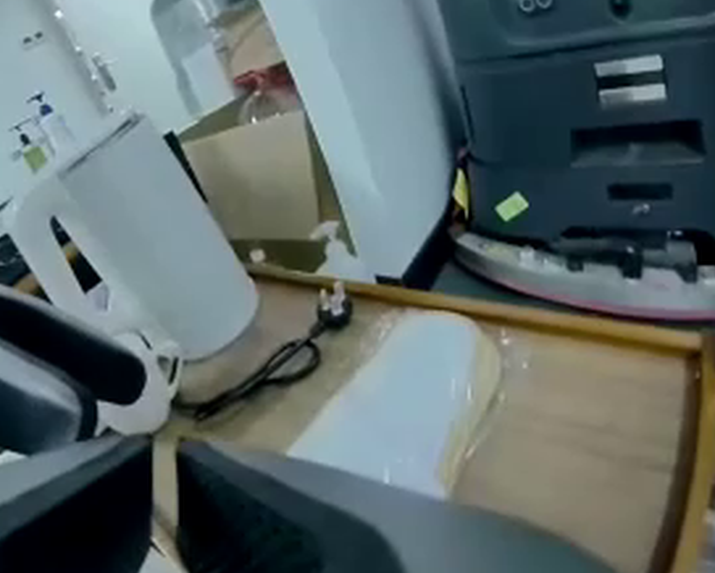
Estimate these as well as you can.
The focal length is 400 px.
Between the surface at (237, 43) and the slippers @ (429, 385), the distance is 1298 mm.
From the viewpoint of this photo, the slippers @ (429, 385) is 289 mm away.
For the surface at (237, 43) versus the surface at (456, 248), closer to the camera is the surface at (456, 248).
